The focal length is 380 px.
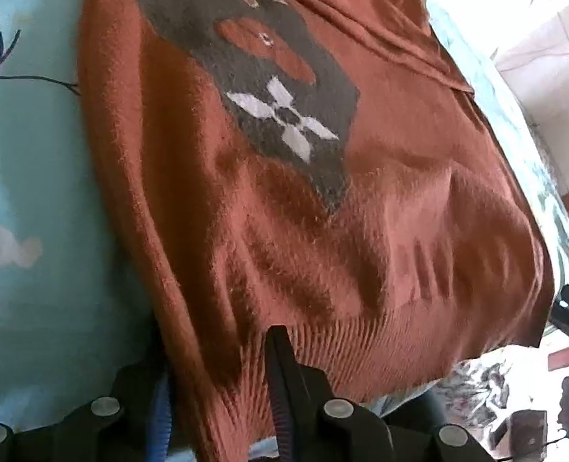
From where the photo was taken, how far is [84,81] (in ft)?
0.40

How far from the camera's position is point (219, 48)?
6.78 inches

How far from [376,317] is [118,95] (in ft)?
0.46

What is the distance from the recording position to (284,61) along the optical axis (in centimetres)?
20.7

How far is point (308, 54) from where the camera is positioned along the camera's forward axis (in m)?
0.23

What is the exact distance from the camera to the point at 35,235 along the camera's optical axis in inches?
3.96

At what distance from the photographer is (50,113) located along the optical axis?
113 millimetres

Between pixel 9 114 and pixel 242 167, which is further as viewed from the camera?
pixel 242 167

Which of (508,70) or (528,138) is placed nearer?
(528,138)

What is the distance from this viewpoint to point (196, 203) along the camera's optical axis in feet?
0.41

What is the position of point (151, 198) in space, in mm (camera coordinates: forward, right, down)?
(123, -44, -11)

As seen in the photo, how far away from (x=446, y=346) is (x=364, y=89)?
183 mm

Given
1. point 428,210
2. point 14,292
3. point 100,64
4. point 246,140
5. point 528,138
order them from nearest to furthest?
point 14,292, point 100,64, point 246,140, point 428,210, point 528,138

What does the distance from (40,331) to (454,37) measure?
81.7 cm

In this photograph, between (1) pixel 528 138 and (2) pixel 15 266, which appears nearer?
(2) pixel 15 266

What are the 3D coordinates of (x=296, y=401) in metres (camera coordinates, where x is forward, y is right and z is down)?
(0.081, 0.004, 0.038)

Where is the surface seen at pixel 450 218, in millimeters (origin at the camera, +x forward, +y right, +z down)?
(255, 118, -9)

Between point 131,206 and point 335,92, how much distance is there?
6.41 inches

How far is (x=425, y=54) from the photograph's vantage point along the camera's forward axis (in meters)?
0.41

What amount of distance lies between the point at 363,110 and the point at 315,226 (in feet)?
0.41

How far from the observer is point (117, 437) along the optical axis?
0.07 meters

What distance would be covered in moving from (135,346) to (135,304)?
14 mm

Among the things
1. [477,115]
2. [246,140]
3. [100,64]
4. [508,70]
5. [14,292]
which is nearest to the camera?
[14,292]
